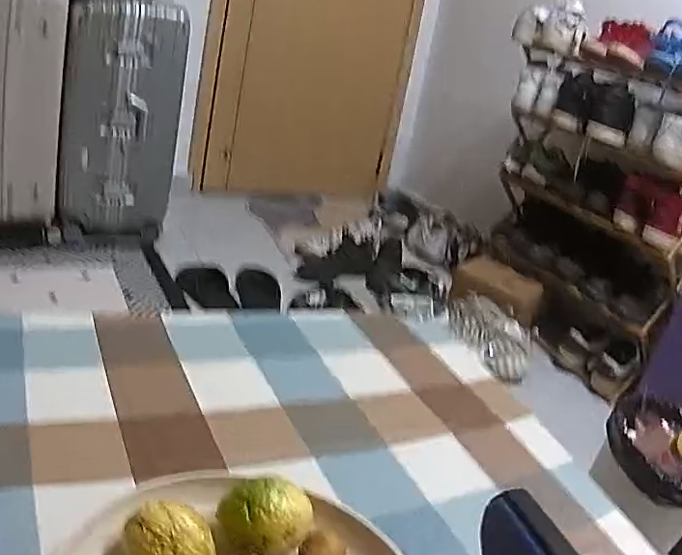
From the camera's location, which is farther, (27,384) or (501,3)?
(501,3)

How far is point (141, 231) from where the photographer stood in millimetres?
1755

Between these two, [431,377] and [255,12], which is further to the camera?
[255,12]

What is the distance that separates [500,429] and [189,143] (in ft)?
6.56

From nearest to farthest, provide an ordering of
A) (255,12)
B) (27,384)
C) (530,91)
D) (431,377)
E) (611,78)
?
1. (27,384)
2. (431,377)
3. (611,78)
4. (530,91)
5. (255,12)

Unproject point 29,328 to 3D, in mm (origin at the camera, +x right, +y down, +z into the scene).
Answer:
(-271, 42, 468)

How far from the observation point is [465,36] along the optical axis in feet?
7.72

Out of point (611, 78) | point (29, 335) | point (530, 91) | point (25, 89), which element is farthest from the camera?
point (530, 91)

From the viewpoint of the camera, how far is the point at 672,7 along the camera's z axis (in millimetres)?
1526

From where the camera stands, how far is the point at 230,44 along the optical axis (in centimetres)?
214.0

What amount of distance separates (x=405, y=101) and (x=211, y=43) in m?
0.94

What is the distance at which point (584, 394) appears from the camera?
1573mm

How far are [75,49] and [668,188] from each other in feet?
5.40

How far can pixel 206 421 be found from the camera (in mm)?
423

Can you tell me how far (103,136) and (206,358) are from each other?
1.29 metres

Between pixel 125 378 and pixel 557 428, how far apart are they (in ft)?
3.97

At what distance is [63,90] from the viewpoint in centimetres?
149.2

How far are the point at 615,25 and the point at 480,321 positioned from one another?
971 mm

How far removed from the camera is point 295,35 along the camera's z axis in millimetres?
2247

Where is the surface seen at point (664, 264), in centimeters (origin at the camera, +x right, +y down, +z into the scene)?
(88.7, -4.8, 144.9)

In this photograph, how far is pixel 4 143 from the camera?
143.9 centimetres

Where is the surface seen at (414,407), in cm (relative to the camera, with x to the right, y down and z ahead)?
(6.6, 11.1, 50.6)

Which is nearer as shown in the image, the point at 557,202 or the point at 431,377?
the point at 431,377
